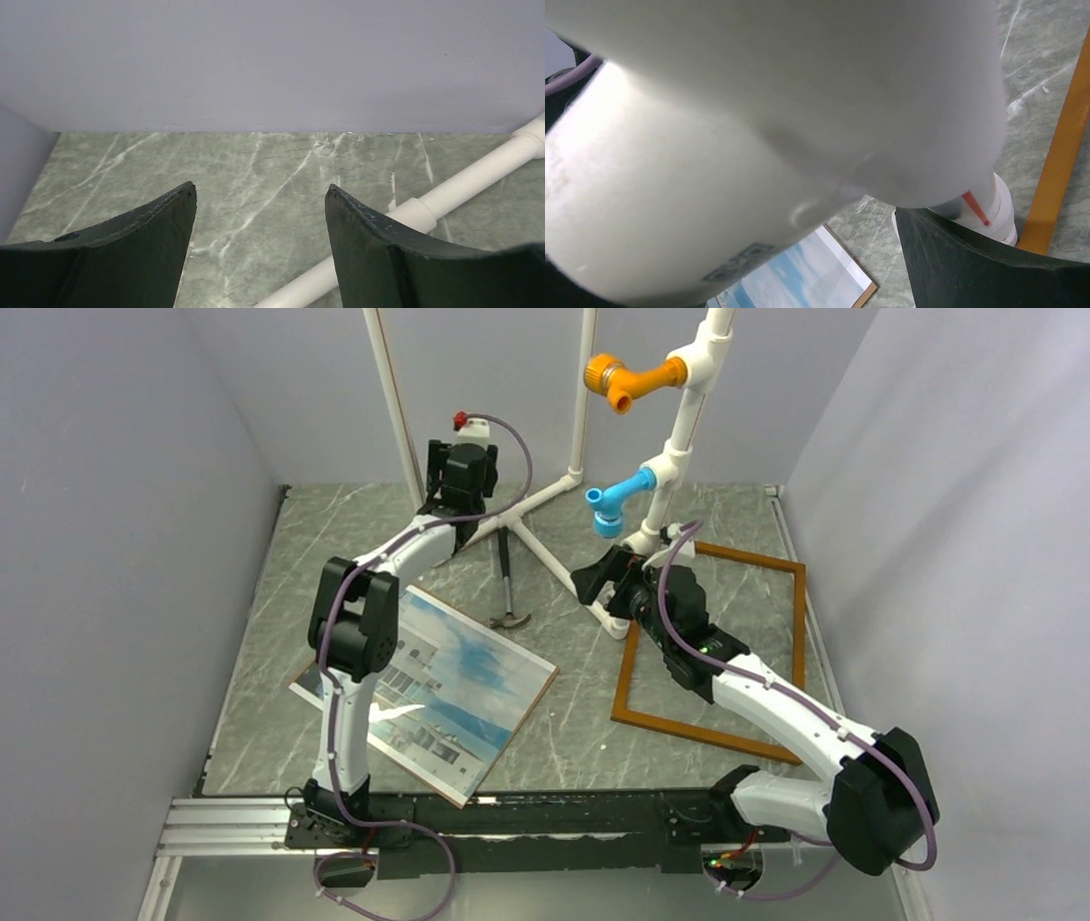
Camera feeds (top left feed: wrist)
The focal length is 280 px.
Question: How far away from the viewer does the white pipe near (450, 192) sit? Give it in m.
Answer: 0.260 m

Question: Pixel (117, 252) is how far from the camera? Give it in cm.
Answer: 7.3 cm

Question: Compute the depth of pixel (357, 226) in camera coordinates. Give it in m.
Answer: 0.094 m

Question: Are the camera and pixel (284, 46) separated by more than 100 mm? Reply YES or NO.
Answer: YES

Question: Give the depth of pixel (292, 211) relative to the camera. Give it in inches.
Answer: 12.3 in

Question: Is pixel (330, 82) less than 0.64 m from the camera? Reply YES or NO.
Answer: YES

